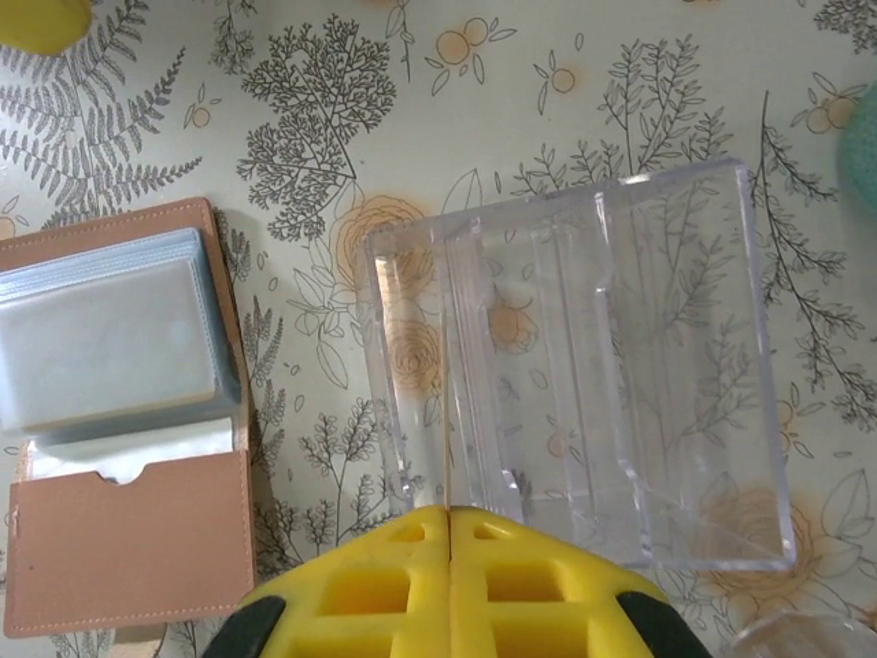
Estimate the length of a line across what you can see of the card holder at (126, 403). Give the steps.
Physical size ≈ 15.6 cm
Opposite edges: (121, 215), (130, 624)
Size in pixels = √((130 − 121)² + (624 − 215)²) = 409 px
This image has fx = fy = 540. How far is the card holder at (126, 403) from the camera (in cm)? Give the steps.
Distance from the camera = focal length × physical size / size in pixels = 540 × 15.6 / 409 = 20.6 cm
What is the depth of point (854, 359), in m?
0.184
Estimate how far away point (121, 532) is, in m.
0.206
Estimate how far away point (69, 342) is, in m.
0.207
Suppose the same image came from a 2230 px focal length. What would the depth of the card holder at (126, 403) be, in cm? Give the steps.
Distance from the camera = focal length × physical size / size in pixels = 2230 × 15.6 / 409 = 85.1 cm
